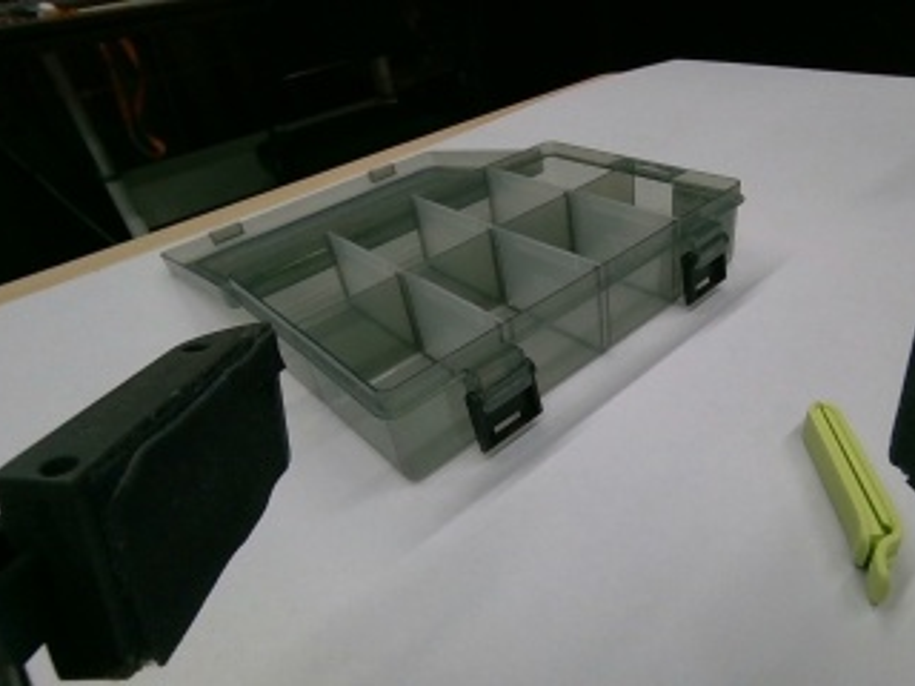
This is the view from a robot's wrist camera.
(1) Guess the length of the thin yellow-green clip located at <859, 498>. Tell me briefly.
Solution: Best guess, 55 mm.
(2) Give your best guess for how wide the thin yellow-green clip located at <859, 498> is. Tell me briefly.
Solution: Maybe 13 mm.
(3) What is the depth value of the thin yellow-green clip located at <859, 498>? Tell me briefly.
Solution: Estimated at 169 mm.
